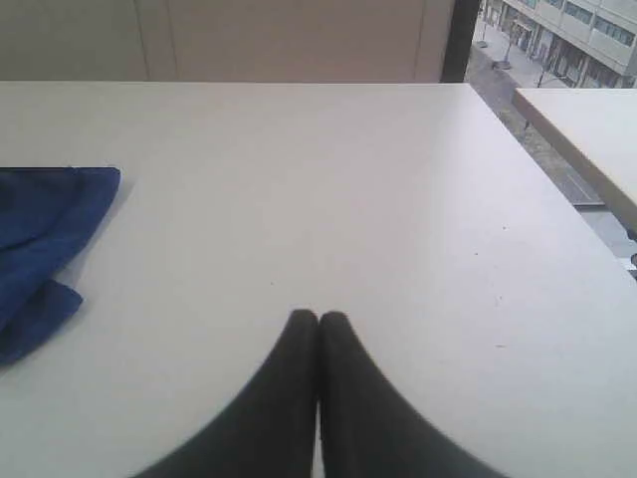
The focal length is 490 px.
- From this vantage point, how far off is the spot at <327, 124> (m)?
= 0.587
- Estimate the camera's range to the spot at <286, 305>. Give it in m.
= 0.344
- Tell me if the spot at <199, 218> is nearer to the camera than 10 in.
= No
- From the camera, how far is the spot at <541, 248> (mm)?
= 404
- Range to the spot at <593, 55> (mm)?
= 2434
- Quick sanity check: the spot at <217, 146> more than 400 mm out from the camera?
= Yes
